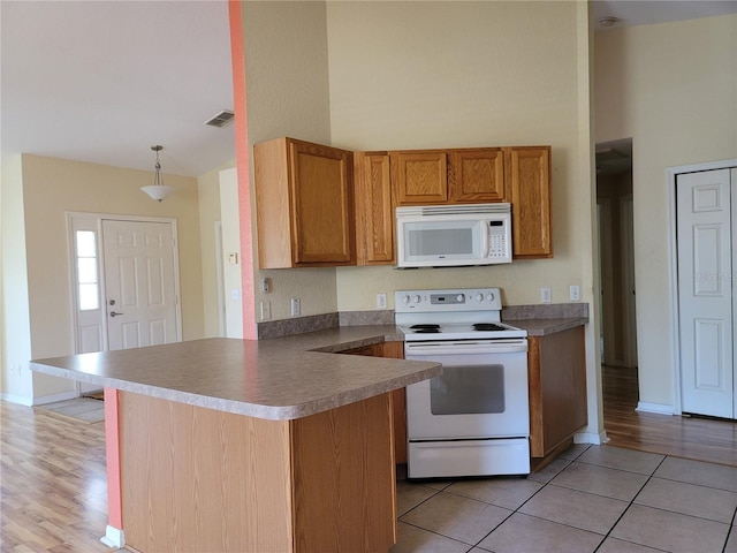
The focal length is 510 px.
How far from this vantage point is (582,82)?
347 cm

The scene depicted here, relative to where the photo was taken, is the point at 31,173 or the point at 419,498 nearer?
the point at 419,498

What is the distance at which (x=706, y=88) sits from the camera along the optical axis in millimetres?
3822

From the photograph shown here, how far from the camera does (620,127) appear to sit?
4.14m

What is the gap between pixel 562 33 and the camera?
3.48 metres

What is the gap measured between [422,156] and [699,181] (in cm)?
227

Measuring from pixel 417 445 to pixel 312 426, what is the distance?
1.30 meters

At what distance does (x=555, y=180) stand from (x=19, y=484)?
3.99 m

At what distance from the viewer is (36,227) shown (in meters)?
5.20

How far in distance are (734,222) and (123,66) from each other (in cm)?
473

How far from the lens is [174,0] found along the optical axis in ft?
10.9

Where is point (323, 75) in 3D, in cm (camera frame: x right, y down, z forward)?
(-31, -136, 348)

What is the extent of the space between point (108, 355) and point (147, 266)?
4.10m

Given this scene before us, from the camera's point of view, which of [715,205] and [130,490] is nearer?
[130,490]

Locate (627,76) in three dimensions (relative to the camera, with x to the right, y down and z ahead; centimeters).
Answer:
(206, -159, 409)

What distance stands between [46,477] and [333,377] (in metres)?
2.65

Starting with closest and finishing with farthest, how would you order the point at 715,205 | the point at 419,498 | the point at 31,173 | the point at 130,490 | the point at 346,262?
the point at 130,490 < the point at 419,498 < the point at 346,262 < the point at 715,205 < the point at 31,173

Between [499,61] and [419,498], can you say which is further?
[499,61]

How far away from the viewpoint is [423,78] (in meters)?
3.55

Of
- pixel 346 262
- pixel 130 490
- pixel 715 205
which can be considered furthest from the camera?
pixel 715 205

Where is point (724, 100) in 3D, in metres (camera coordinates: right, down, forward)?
(2.61, -1.29, 3.76)

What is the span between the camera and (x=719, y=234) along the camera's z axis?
3846 mm

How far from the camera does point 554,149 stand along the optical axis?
138 inches
